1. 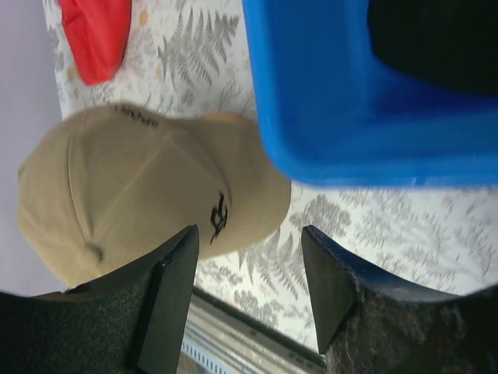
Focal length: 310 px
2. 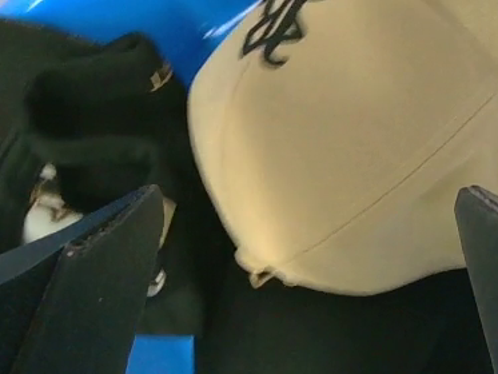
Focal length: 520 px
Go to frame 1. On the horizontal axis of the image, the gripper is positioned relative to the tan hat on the right.
